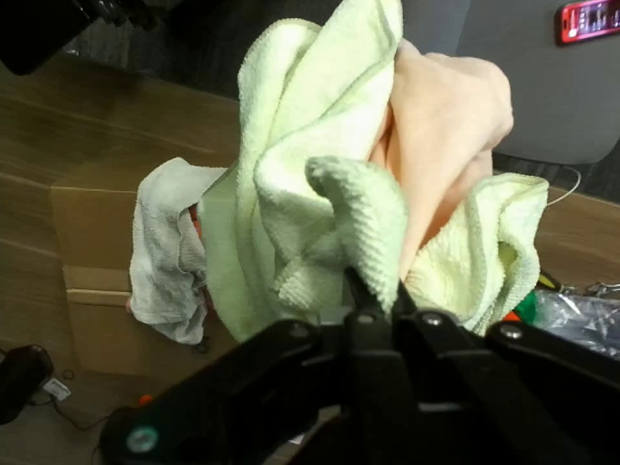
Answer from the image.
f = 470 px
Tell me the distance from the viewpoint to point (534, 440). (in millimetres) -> About 78 millimetres.
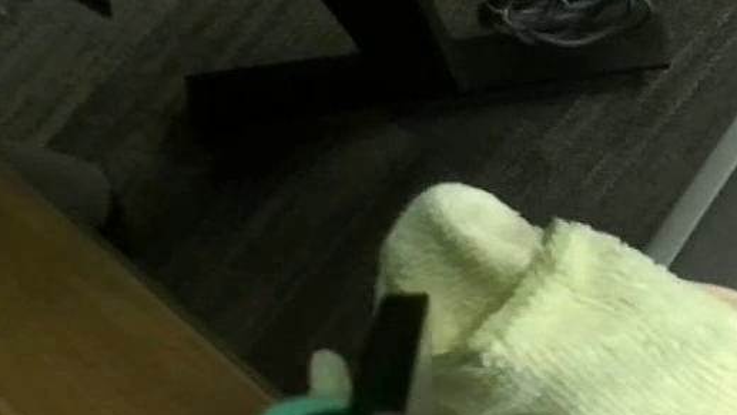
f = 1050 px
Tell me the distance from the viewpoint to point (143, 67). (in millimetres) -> About 1474 millimetres.
